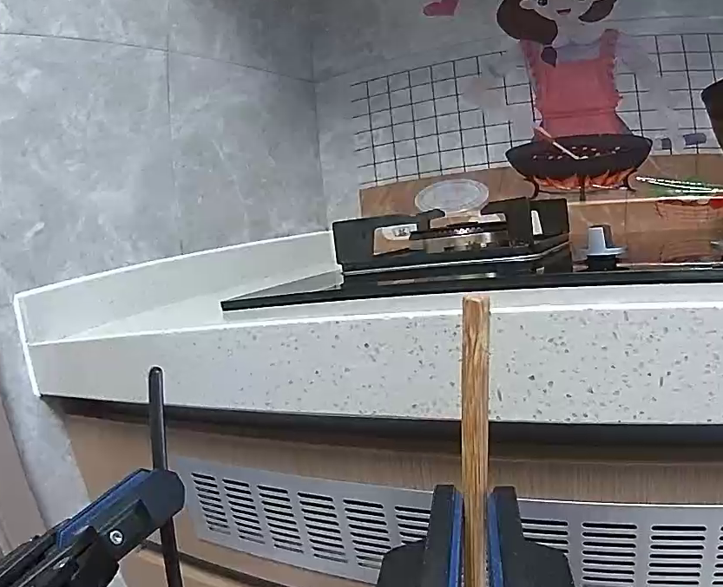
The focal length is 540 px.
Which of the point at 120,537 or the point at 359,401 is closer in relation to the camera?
the point at 120,537

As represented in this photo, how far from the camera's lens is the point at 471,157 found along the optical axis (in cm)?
82.2

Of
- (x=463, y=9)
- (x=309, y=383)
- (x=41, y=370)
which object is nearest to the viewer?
(x=309, y=383)

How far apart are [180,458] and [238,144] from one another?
52.1cm

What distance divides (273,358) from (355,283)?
8.82 inches

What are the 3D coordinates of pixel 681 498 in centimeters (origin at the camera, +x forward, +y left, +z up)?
(21.6, -15.6, -10.1)

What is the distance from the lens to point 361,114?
909 mm

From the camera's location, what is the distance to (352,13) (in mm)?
888

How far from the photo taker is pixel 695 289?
20.2 centimetres

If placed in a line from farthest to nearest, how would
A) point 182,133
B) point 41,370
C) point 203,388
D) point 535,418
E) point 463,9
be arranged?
point 463,9 → point 182,133 → point 41,370 → point 203,388 → point 535,418

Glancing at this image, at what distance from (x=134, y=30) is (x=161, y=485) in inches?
24.84

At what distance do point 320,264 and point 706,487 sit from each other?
0.774 m

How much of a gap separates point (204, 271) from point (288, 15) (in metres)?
0.510

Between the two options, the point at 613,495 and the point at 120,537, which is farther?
the point at 613,495

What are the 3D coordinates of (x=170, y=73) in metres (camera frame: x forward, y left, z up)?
(0.664, 0.273, 0.305)

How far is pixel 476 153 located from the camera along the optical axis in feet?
2.678

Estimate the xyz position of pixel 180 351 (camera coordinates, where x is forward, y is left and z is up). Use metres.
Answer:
(0.341, 0.122, -0.035)

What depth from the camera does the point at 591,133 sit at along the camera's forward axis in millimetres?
719

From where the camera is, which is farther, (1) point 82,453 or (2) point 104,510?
(1) point 82,453

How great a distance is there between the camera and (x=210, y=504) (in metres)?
0.397

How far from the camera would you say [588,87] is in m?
0.708

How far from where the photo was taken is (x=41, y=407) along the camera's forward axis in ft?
1.607

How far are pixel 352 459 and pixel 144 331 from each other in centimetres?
17.9
